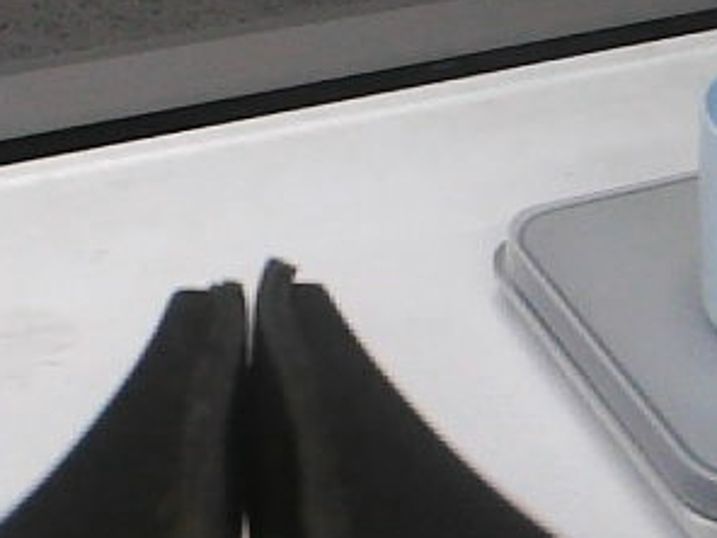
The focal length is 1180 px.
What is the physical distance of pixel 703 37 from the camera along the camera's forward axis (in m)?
0.66

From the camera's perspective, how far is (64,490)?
0.268ft

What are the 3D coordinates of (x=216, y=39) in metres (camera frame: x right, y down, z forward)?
(-0.069, -0.112, 0.574)

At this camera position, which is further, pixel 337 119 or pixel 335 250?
pixel 337 119

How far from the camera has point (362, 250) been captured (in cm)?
51.8

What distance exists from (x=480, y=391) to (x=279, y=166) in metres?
0.17

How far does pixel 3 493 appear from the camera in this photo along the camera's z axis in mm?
417

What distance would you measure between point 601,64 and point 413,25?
0.352 feet

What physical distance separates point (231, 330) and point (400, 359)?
355 millimetres

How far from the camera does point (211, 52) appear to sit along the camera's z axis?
0.58m

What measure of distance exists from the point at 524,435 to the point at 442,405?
0.03 m

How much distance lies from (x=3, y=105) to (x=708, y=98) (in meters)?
0.33

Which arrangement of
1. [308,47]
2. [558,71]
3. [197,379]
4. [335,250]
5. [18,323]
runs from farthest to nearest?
[558,71] > [308,47] > [335,250] > [18,323] > [197,379]

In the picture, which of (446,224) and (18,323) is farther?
(446,224)

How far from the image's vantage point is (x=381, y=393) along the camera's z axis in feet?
0.32

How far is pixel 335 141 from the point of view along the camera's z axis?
0.58 m

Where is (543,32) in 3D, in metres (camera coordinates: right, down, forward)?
(0.100, -0.127, 0.642)

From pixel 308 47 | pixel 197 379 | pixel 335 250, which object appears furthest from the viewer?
pixel 308 47

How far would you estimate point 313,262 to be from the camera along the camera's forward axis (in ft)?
1.68

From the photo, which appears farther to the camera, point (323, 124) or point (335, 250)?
point (323, 124)

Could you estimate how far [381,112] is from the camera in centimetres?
60.4

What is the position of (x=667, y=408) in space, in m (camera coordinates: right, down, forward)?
(0.097, 0.042, 0.400)

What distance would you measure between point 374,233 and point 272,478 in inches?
16.83
